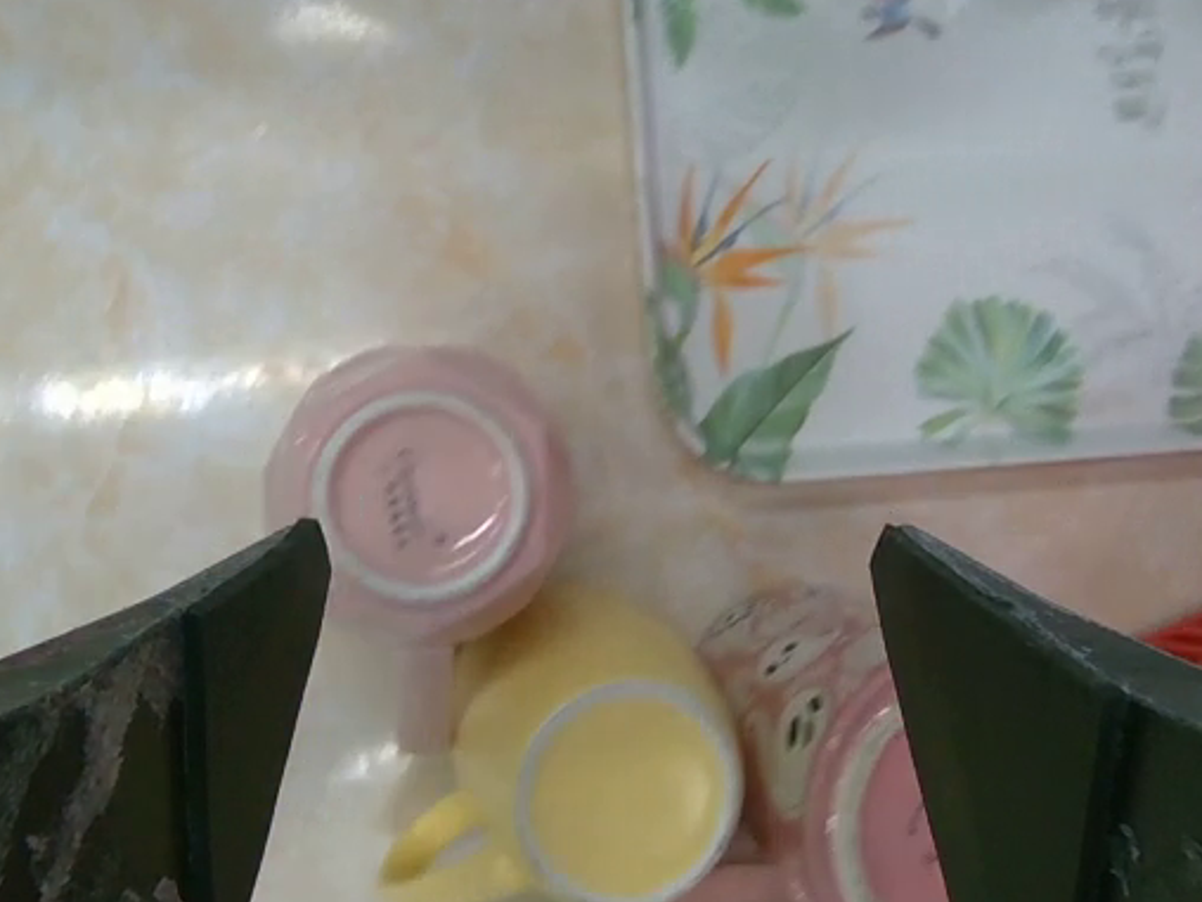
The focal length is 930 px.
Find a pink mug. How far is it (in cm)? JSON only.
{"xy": [422, 455], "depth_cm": 20.7}
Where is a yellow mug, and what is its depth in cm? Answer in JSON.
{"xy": [595, 756], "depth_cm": 22.0}
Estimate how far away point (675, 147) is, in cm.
33.4
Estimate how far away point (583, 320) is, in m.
0.328
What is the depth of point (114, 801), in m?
0.085
